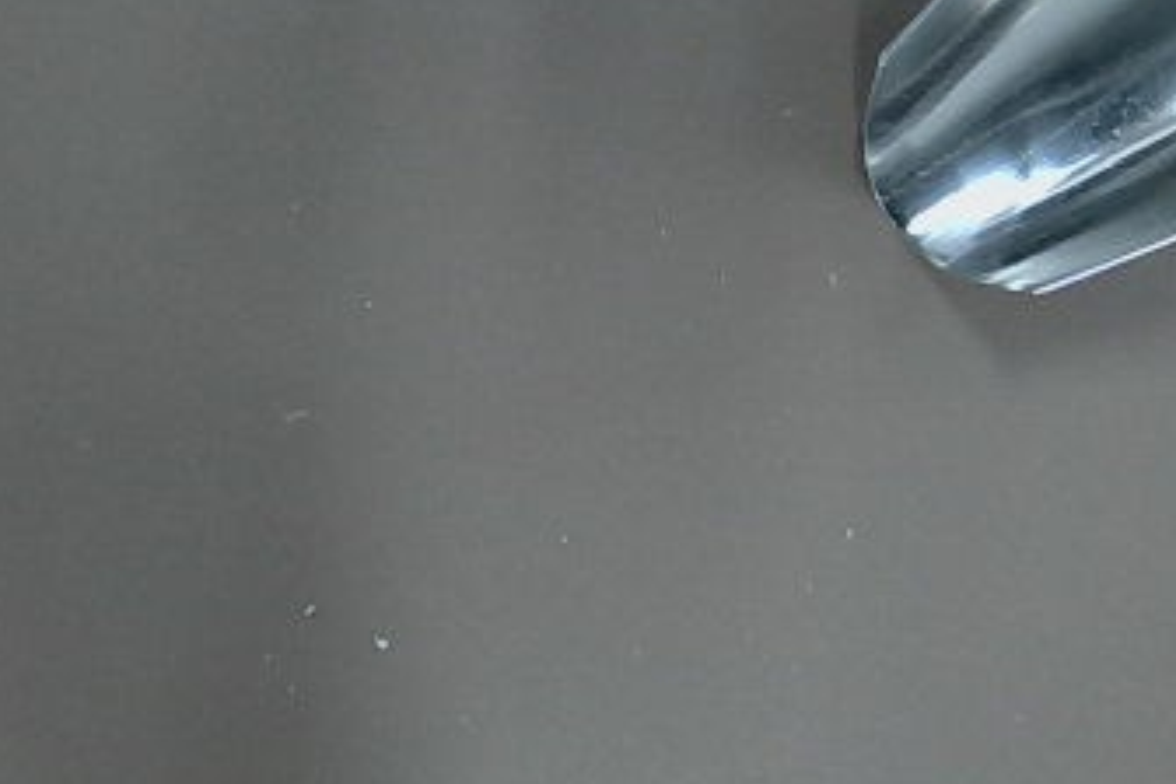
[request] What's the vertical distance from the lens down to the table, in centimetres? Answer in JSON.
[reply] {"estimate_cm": 39.4}
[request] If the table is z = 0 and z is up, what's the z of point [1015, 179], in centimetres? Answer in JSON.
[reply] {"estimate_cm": 1.6}
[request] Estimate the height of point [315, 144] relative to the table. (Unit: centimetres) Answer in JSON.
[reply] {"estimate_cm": 0.0}
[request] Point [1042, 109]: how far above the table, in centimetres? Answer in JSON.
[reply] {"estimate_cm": 1.9}
